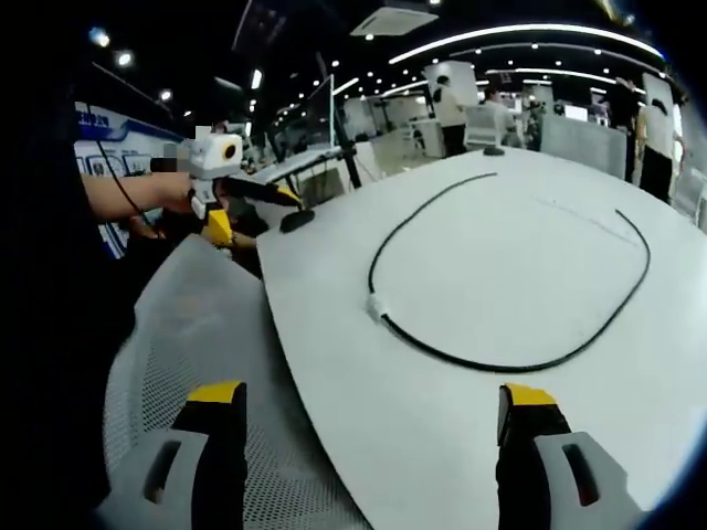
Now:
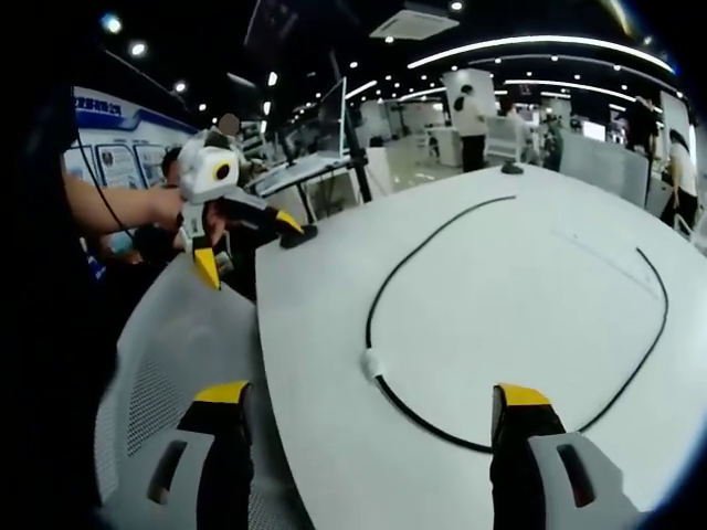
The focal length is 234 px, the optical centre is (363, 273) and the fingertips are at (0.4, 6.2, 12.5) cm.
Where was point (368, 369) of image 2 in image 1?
[373, 310]
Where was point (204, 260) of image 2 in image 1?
[219, 219]
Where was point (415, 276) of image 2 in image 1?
[409, 237]
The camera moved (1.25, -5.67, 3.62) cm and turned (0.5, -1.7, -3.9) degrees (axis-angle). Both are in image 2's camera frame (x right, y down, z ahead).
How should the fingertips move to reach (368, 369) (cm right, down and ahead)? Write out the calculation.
In image 1: (373, 310)
Lens distortion: too large to triangulate
Depth ≈ 24.2 cm
Right of the camera ≈ 0.6 cm
Down from the camera ≈ 10.5 cm
From the fingertips = (right, down, depth) - fingertips = (0.6, 10.5, 24.2) - (0.4, 6.2, 12.5) = (0.2, 4.3, 11.7) cm
Is that point where the fingertips would close? no
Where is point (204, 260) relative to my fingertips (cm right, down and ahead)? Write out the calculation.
In image 1: (219, 219)
Lens distortion: too large to triangulate
Depth ≈ 20.2 cm
Right of the camera ≈ -16.5 cm
Down from the camera ≈ -1.4 cm
From the fingertips = (right, down, depth) - fingertips = (-16.5, -1.4, 20.2) - (0.4, 6.2, 12.5) = (-16.9, -7.6, 7.7) cm
Is that point where the fingertips would close? no
